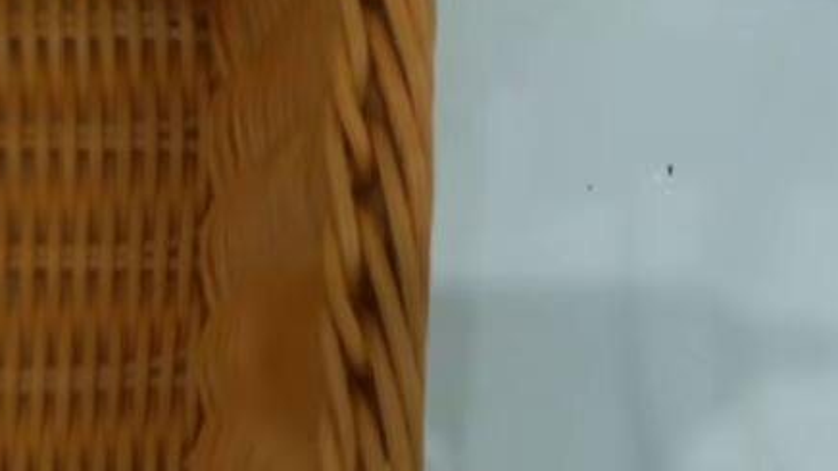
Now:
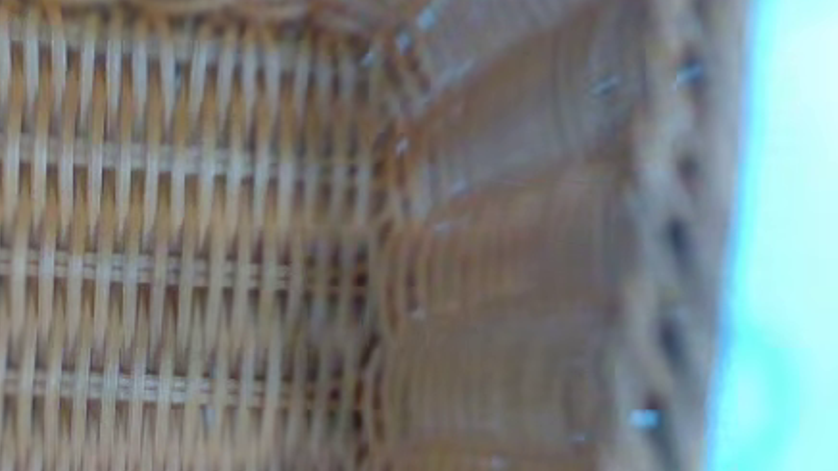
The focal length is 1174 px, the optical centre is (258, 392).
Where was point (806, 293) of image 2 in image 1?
out of view
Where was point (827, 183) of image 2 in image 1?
out of view
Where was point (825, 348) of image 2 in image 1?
out of view
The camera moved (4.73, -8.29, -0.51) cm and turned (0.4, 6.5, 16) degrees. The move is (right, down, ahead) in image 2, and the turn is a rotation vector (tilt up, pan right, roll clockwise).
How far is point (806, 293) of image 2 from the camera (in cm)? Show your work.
In image 1: out of view, so can't triangulate
Depth by eye ≈ 26.1 cm
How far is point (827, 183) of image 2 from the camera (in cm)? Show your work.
In image 1: out of view, so can't triangulate
Depth by eye ≈ 26.0 cm
